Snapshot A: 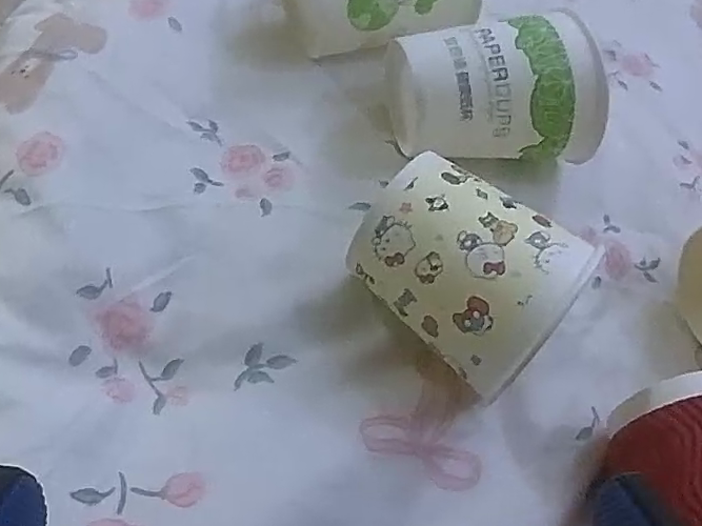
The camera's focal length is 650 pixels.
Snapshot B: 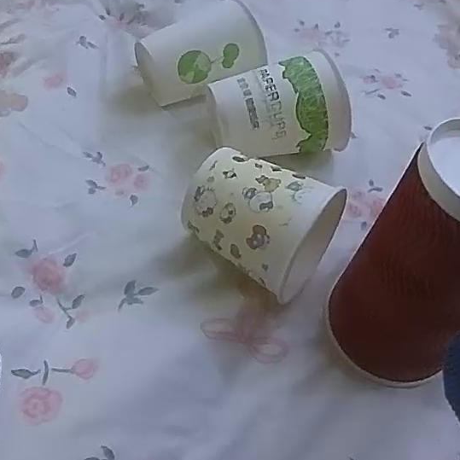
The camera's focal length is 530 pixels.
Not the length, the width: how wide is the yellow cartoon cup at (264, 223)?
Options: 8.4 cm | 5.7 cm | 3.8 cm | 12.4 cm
5.7 cm
